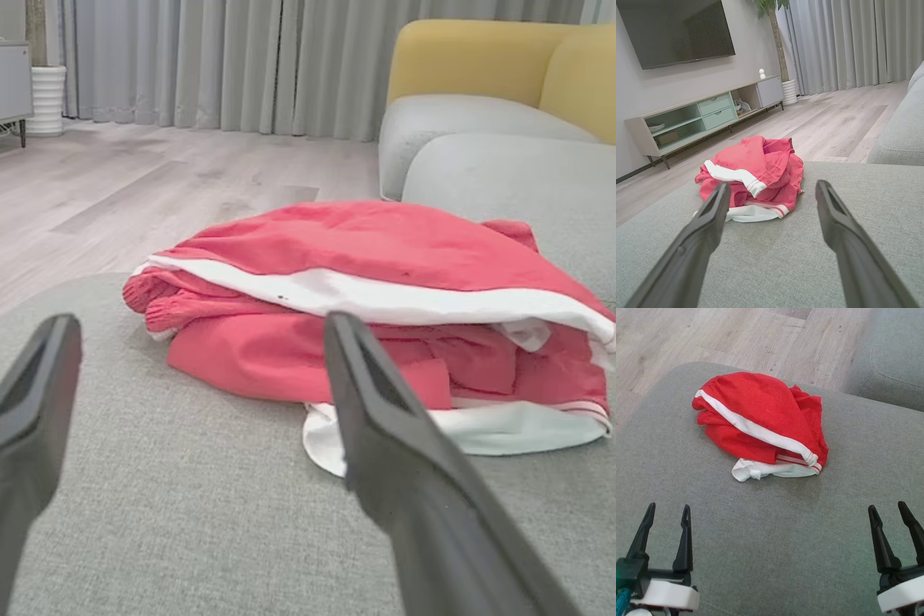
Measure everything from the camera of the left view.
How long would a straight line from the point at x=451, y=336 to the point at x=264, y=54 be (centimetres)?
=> 352.7 centimetres
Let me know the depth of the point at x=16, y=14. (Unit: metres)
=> 3.059 metres
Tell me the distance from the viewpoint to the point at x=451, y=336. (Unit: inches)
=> 14.1 inches
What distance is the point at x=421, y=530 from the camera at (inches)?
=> 3.0 inches
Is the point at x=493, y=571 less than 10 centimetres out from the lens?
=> yes
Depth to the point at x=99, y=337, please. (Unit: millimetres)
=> 403 millimetres
